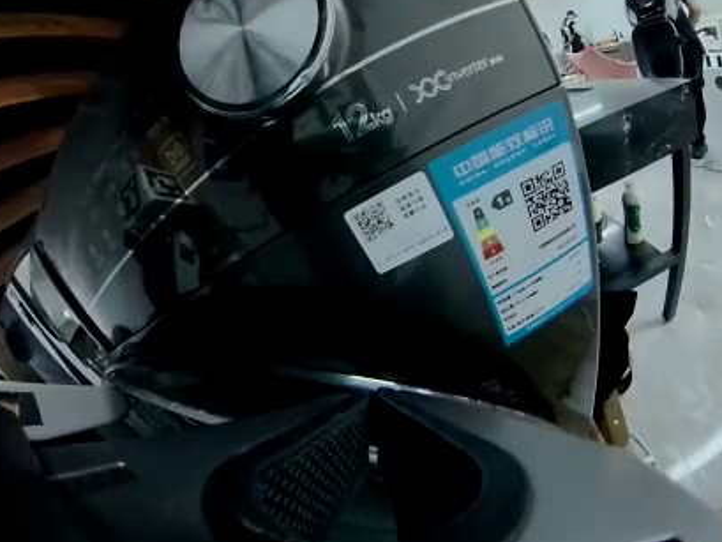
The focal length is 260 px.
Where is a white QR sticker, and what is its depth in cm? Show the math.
Position in the image: (398, 226)
Edge pixels: (361, 246), (438, 203)
Apparent size = √((438 − 361)² + (246 − 203)²) = 88 px
Physical size ≈ 3.9 cm
Distance from the camera = focal length × physical size / apparent size = 260 × 3.9 / 88 = 11.5 cm
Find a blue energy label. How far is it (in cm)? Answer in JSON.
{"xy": [519, 237], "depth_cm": 11.6}
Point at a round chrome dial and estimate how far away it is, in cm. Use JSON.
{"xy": [253, 32], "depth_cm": 7.0}
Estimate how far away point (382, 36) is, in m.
0.082
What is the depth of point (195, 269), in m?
0.130
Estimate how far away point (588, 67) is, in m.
1.840
